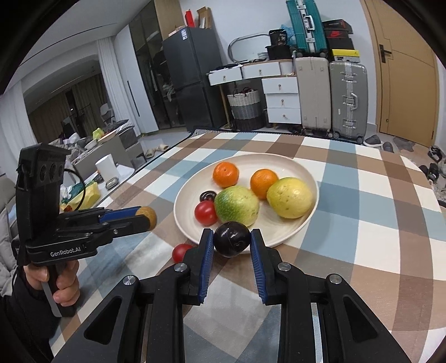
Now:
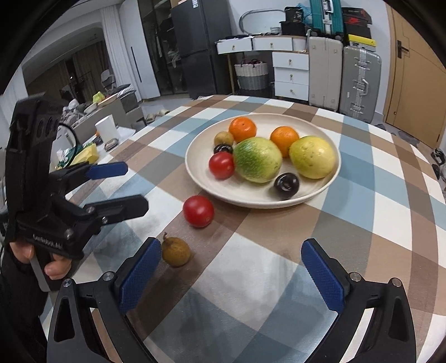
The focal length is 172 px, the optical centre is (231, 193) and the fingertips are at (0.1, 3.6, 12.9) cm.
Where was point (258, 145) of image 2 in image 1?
[234, 195]
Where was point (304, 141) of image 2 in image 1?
[280, 185]
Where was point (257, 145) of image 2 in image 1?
[234, 196]
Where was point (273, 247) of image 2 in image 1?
[251, 287]
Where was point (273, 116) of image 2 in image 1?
[257, 155]
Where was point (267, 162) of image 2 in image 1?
[244, 210]
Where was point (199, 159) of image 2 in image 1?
[187, 207]
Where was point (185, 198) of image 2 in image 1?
[175, 244]
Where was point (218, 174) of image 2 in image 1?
[203, 222]
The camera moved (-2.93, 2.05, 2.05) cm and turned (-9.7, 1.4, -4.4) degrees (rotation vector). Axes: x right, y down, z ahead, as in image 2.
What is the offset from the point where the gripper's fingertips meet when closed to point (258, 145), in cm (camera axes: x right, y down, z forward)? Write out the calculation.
In image 1: (234, 195)
Lens distortion: small
Corrected for the turn = (234, 195) rotated by (9.7, -1.4, 4.4) degrees = (231, 166)
Parallax in x = 231 − 258 = -27 px
Pixels from centre = 231 − 231 = 0 px
Depth = (focal length × move right − pixels from centre × move ahead) ÷ parallax = (172 × (-2.93) − 0 × 2.05) ÷ (-27) = (-503.96 − 0) ÷ (-27) = -503.96 ÷ (-27) = 18.7 cm
Right of the camera ≈ 3.1 cm
Down from the camera ≈ -5.4 cm
From the fingertips = (right, down, depth) − fingertips = (3.1, -5.4, 18.7) − (0.1, 3.6, 12.9) = (3.0, -9.0, 5.8) cm
Between the fingers? no
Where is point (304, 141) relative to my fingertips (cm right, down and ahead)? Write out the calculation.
In image 1: (280, 185)
Lens distortion: too large to triangulate
Depth by eye ≈ 18.0 cm
Right of the camera ≈ 8.6 cm
Down from the camera ≈ -6.0 cm
From the fingertips = (right, down, depth) − fingertips = (8.6, -6.0, 18.0) − (0.1, 3.6, 12.9) = (8.5, -9.6, 5.1) cm
Between the fingers? no
